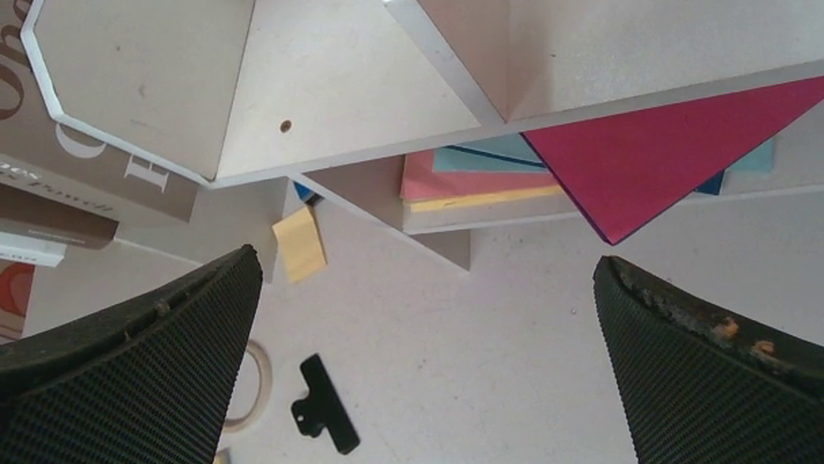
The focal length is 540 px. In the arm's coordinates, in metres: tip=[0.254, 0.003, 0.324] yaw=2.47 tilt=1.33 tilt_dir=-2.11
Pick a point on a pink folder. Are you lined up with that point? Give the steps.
Pink folder: pixel (625, 167)
Spot straight below the gripper: (624, 378)
Error right in the picture ~ 0.036 m
Error up in the picture ~ 0.107 m
Picture right, in the arm's axes = (cos(yaw), sin(yaw)) = (cos(2.47), sin(2.47)) = (-0.783, 0.622)
Picture up, in the arm's axes = (-sin(yaw), cos(yaw)) = (-0.622, -0.783)
Move = error right * picture right + error up * picture up = 0.036 * (-0.783, 0.622) + 0.107 * (-0.622, -0.783) = (-0.095, -0.061) m
Goal = tip + move = (0.254, 0.003) + (-0.095, -0.061) = (0.159, -0.058) m
Distance to move = sqrt((-0.095)**2 + (-0.061)**2) = 0.113 m
Lined up (within 0.02 m)? 0.113 >= 0.02, so no
